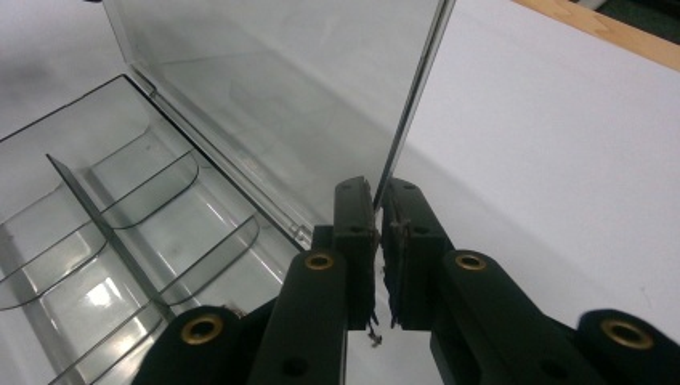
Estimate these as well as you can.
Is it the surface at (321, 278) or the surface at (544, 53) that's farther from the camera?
the surface at (544, 53)
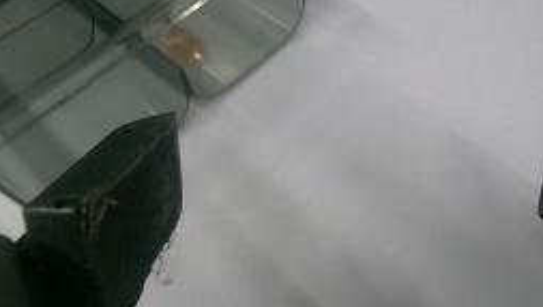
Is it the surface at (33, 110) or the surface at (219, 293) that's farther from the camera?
the surface at (33, 110)
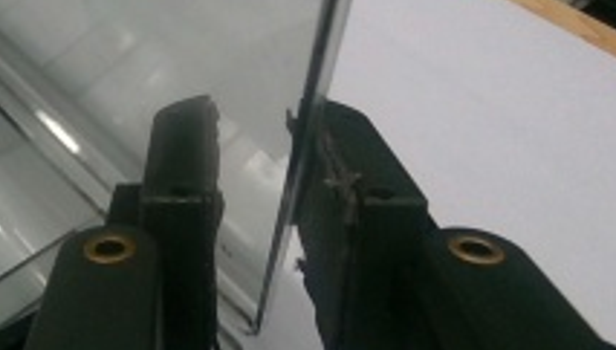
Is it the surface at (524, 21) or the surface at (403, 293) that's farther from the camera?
the surface at (524, 21)
